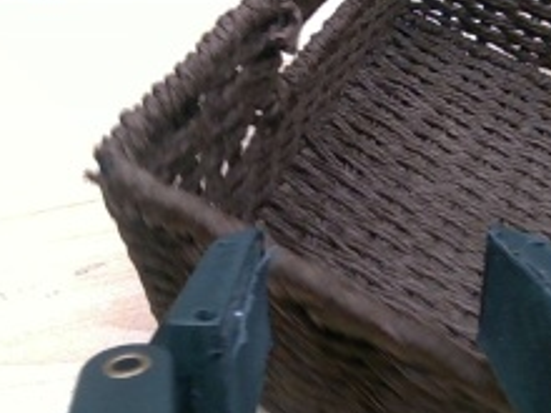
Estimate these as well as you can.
**Question:** i need the depth for the spot at 512,366
**Answer:** About 8.3cm

**Question:** Which is nearer to us in this shot, the spot at 6,276 or the spot at 78,138?
**Answer:** The spot at 6,276

**Question:** In the actual world, the spot at 116,294 is how far from the spot at 522,256?
**Answer:** About 19.5cm

**Question:** Along the viewing direction, how far away is the spot at 454,163?
**Answer:** About 27.6cm

**Question:** Depth to the spot at 116,294, please.
**Answer:** About 24.3cm

**Question:** If I'm looking through this camera, how far away is the spot at 522,256?
**Answer:** About 8.4cm

